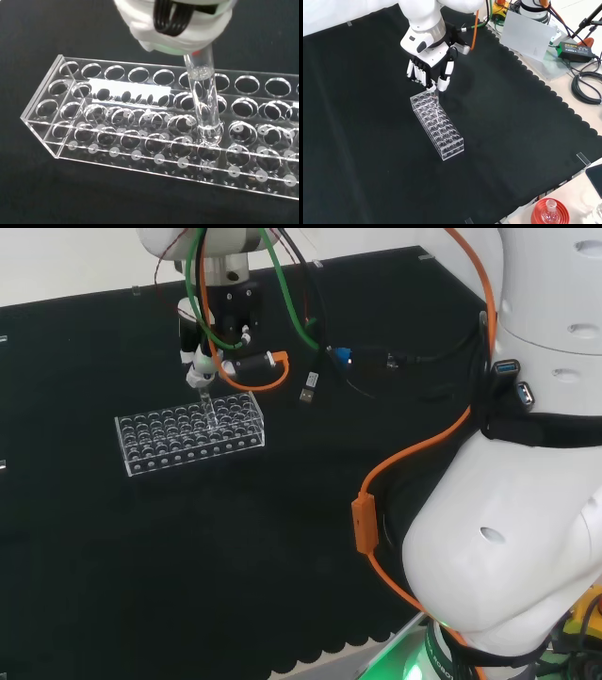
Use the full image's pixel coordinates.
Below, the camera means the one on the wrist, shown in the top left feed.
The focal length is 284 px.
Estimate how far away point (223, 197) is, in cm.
25.4
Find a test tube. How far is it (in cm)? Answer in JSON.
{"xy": [205, 100], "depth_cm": 19.9}
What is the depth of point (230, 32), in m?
0.376
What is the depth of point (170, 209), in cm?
25.3
